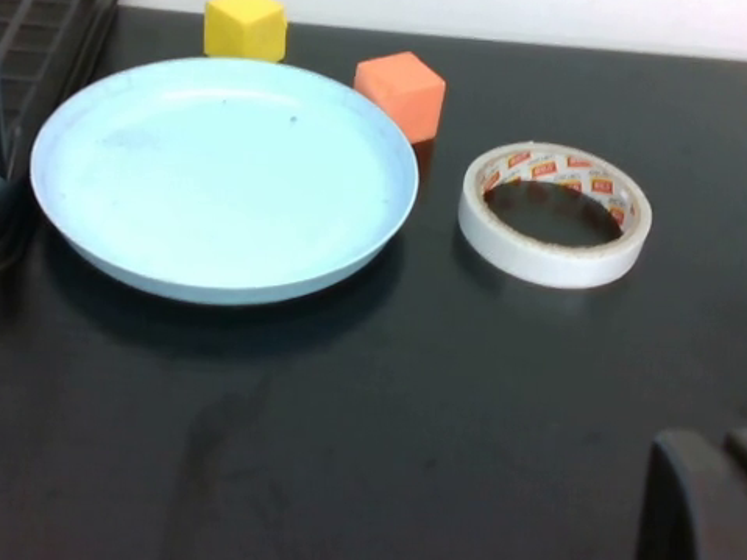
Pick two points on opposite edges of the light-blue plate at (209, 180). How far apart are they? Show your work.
Real size: about 19.0 cm
Edges: (33, 181), (417, 181)
Apparent size = 417 - 33 = 384 px
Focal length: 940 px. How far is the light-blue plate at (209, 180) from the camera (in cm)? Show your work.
Depth = focal length * real size / apparent size = 940 * 19.0 / 384 = 46.5 cm
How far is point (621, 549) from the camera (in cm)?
36.3
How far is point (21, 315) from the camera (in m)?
0.416
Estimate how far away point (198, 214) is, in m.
0.479
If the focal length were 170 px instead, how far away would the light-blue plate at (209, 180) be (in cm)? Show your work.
Depth = focal length * real size / apparent size = 170 * 19.0 / 384 = 8.4 cm
